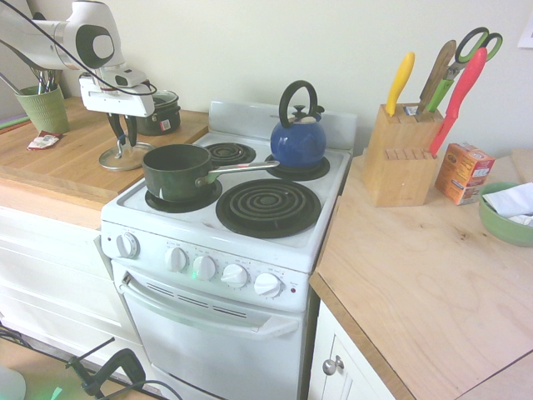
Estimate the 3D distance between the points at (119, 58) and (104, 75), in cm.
5.4
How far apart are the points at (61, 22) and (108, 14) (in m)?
0.109
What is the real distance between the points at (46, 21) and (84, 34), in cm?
9.2
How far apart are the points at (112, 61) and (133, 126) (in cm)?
17.1
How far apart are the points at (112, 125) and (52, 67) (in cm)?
20.7
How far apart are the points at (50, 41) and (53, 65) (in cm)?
5.3
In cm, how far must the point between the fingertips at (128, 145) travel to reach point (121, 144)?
1.9
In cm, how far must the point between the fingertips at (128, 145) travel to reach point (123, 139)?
2.1
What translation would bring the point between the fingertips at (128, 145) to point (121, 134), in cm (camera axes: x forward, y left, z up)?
-1.5, 1.4, 2.7
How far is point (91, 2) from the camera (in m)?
0.688
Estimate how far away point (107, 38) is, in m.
0.698
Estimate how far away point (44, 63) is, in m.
0.679
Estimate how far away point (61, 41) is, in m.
0.641
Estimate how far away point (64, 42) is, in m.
0.641
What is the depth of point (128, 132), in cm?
87.1
